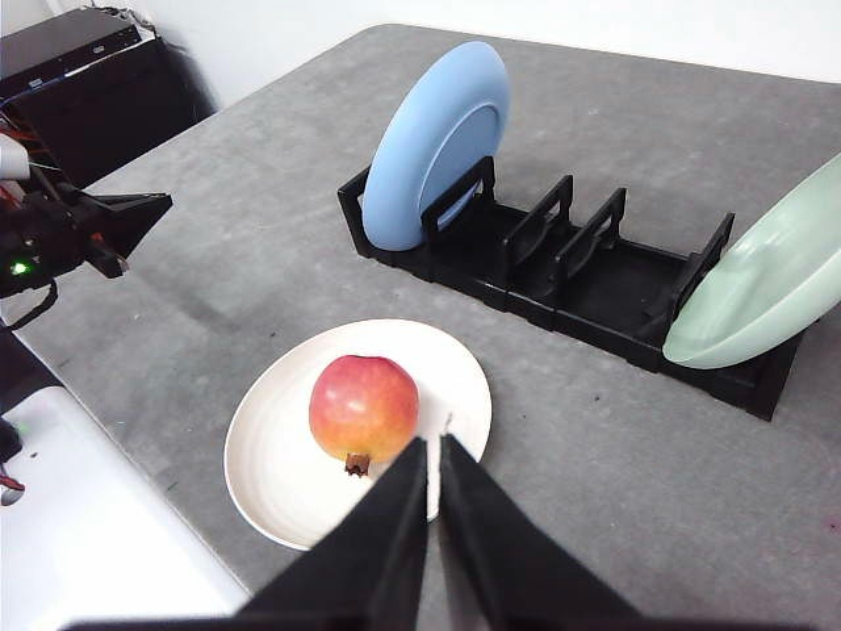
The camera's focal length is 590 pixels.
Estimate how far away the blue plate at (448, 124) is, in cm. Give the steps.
Real span ≈ 18.3 cm
Edges: (364, 229), (501, 61)
Span in pixels = √((501 - 364)² + (229 - 61)²) = 217 px
Distance from the camera = focal length × real span / span in pixels = 590 × 18.3 / 217 = 49.8 cm
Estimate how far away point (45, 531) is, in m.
0.448
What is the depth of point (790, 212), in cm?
44.7
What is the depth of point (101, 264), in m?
0.474
